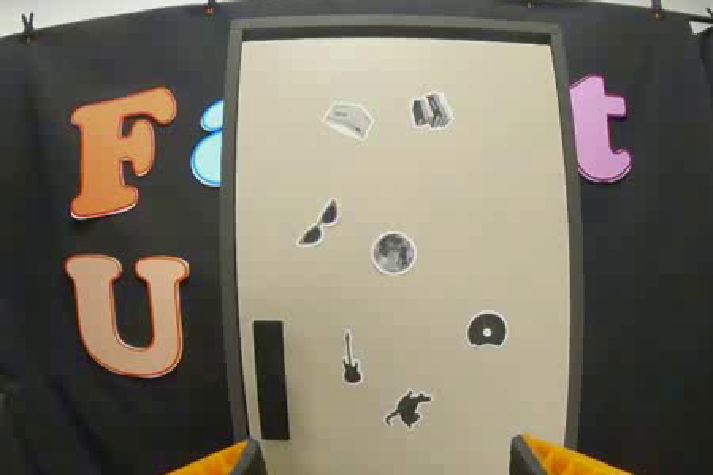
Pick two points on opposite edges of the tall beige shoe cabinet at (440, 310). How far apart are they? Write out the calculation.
Actual size ≈ 26.0 cm
Edges: (238, 315), (572, 308)
Size in the image = √((572 − 238)² + (315 − 308)²) = 334 px
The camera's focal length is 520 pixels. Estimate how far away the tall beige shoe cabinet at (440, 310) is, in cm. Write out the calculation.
Distance = focal length × actual size ÷ size in the image = 520 × 26.0 ÷ 334 = 40.5 cm
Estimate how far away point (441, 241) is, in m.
0.389
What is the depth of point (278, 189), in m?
0.381
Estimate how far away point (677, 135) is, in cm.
101.0
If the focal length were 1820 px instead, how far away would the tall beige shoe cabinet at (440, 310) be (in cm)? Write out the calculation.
Distance = focal length × actual size ÷ size in the image = 1820 × 26.0 ÷ 334 = 141.7 cm
